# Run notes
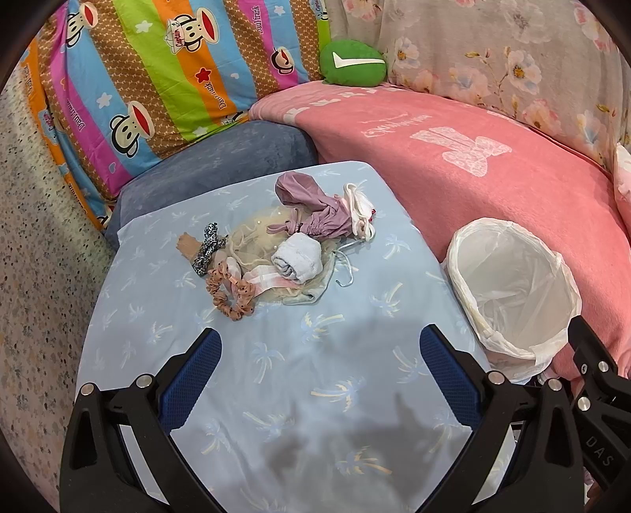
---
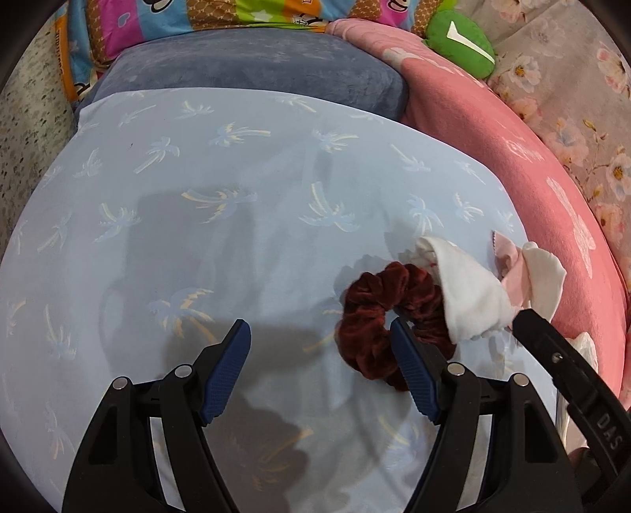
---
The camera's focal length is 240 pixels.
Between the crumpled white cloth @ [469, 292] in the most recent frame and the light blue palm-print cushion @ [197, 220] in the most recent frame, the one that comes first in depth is the crumpled white cloth.
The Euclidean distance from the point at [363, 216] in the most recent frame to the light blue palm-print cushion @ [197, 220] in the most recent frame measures five inches.
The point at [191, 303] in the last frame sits five inches from the camera.
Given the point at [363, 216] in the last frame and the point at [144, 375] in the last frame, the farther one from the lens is the point at [363, 216] in the last frame.
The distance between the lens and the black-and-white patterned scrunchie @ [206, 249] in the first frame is fourteen inches.
